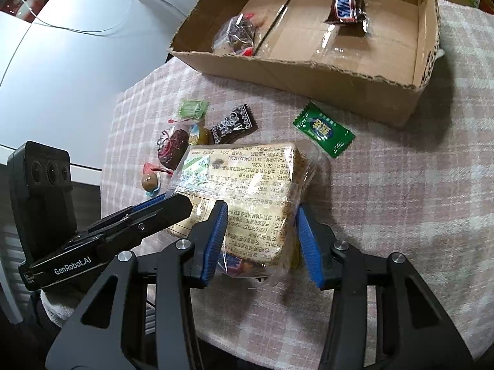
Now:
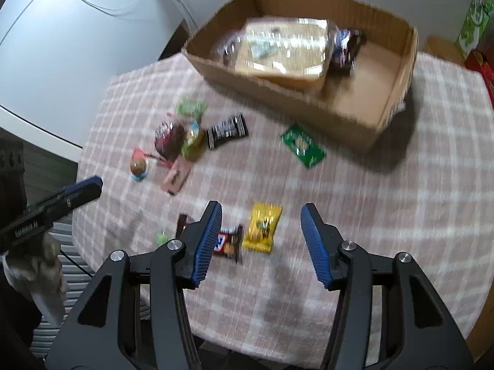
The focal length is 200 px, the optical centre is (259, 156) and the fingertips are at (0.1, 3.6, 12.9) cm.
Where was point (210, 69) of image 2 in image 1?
[199, 60]
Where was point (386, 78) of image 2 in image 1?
[407, 29]
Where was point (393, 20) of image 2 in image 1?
out of view
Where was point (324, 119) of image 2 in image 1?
[342, 87]
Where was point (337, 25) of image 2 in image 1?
out of view
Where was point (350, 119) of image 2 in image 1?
[376, 79]
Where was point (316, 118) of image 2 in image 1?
[332, 90]
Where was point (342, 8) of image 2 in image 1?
out of view
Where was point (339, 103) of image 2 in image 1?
[358, 66]
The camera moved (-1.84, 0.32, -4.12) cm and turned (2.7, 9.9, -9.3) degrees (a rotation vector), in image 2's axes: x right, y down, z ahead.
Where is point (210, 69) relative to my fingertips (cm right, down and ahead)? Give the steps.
Same point in image 1: (199, 60)
Lens distortion: large, but it mostly cancels out here
Corrected for the turn = (199, 60) rotated by (-2.7, -9.9, 9.3) degrees = (178, 54)
Parallax in x = 178 - 210 = -32 px
Pixels from centre = 178 - 259 = -81 px
Depth = (focal length * move right - pixels from centre * move ahead) / parallax = (200 * (-1.84) - (-81) * (-4.12)) / (-32) = (-368 - 333.72) / (-32) = -701.72 / (-32) = 21.9 cm
Right of the camera: about -5.9 cm
Down from the camera: about -10.4 cm
Offset = (right, down, depth) - fingertips = (-5.9, -10.4, 21.9) - (0.1, 3.6, 12.9) = (-6.0, -14.0, 9.0) cm
Is that point where the fingertips would close? no
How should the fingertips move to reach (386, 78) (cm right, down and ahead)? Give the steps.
Same point in image 1: (407, 29)
Lens distortion: too large to triangulate
Estimated depth: about 19.0 cm
Right of the camera: about 15.2 cm
Down from the camera: about -9.3 cm
Offset = (right, down, depth) - fingertips = (15.2, -9.3, 19.0) - (0.1, 3.6, 12.9) = (15.1, -12.9, 6.1) cm
Is that point where the fingertips would close? no
